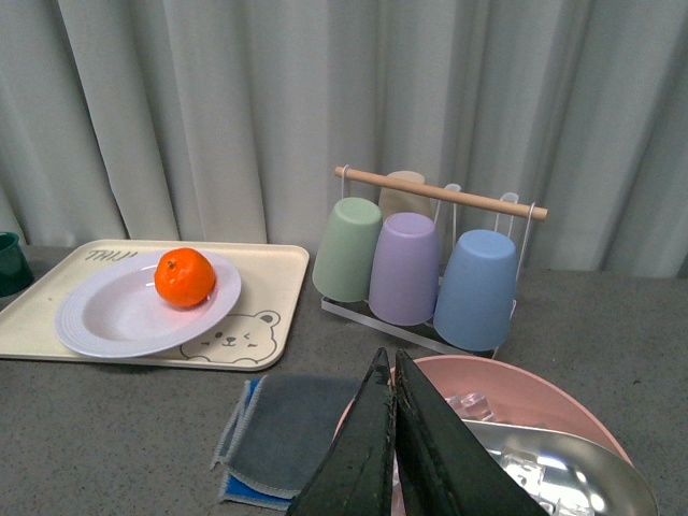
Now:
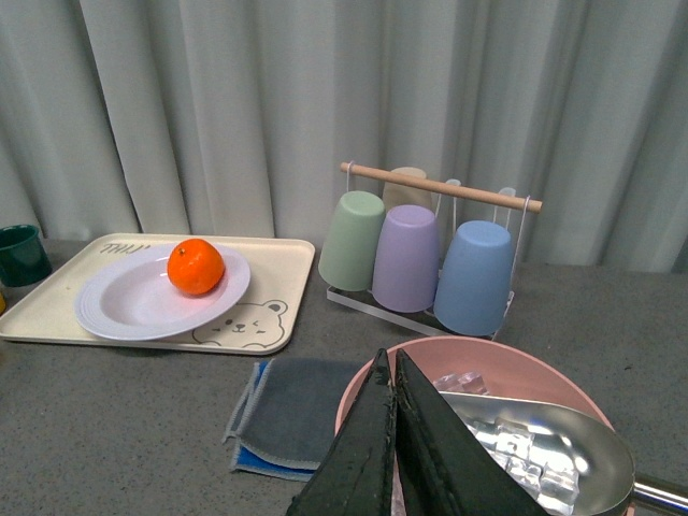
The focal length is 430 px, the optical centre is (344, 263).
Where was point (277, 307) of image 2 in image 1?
[270, 319]
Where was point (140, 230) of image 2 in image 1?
[127, 236]
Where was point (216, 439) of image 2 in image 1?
[204, 465]
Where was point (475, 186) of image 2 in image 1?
[476, 191]
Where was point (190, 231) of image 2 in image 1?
[179, 237]
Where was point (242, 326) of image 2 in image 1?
[232, 339]
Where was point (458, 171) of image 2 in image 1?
[457, 174]
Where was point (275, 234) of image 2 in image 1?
[268, 240]
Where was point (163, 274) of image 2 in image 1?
[150, 284]
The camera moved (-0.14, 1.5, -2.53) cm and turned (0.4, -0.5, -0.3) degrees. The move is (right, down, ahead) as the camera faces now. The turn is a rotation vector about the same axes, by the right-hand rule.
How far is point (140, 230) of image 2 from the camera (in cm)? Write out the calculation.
In image 1: (127, 236)
Lens distortion: small
With the camera's turn undone = (127, 236) rotated by (-0.4, 0.5, 0.3) degrees = (132, 238)
Shift in x = 132 - 140 = -8 px, too small to triangulate
Estimated depth ~ 74.8 cm
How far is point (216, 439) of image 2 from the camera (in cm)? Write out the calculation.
In image 1: (204, 465)
Lens distortion: small
With the camera's turn undone = (204, 465) rotated by (-0.4, 0.5, 0.3) degrees = (207, 467)
Shift in y = 467 - 439 = 28 px
Pixels from centre = 467 - 263 = 204 px
Depth = (focal length * move down - pixels from centre * move ahead) / shift = (430 * 1.5 - 204 * (-2.53)) / 28 = (645 - (-516.12)) / 28 = 1161.12 / 28 = 41.5 cm
